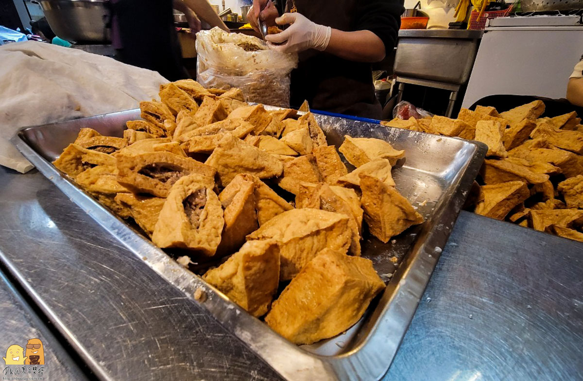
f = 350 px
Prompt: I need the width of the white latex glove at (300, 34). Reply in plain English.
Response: I'd put it at 8.0cm.

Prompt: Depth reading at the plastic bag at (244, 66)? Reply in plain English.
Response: It's about 75.2cm away.

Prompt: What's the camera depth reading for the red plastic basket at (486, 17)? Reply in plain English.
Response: Close to 143.5cm.

